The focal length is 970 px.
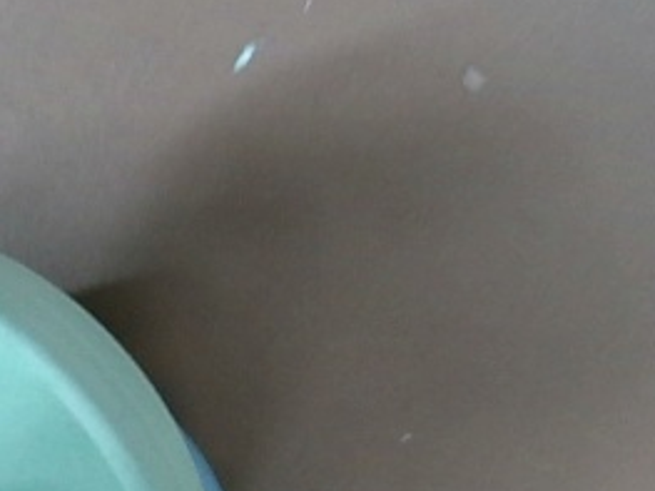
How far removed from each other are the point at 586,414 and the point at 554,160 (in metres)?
0.067

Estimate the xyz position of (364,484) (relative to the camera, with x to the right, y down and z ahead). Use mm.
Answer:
(10, 65, 266)

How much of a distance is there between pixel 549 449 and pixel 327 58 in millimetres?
116

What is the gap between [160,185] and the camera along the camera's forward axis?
255mm

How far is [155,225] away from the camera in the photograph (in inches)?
10.13

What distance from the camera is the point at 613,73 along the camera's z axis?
0.757ft

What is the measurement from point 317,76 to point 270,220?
39 mm

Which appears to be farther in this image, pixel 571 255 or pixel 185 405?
pixel 185 405

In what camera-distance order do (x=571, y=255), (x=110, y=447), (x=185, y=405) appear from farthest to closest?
(x=185, y=405)
(x=571, y=255)
(x=110, y=447)

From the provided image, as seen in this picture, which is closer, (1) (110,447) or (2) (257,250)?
(1) (110,447)

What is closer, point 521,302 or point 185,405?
point 521,302

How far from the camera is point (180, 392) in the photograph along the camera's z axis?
0.268m

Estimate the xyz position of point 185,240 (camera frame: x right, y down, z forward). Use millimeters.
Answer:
(-38, -1, 257)

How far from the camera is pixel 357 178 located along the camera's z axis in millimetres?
246

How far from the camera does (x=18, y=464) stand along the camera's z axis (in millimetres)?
187

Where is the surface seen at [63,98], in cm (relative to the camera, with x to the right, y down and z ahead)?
(-7.0, -3.9, 25.3)

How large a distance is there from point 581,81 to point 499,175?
1.17 inches

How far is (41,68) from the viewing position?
0.252 metres

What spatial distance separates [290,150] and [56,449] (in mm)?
99

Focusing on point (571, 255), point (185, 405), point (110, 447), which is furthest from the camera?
point (185, 405)

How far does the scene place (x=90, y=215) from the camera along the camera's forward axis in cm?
26.0

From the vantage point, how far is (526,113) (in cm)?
23.6

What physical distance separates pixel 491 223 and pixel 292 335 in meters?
0.060
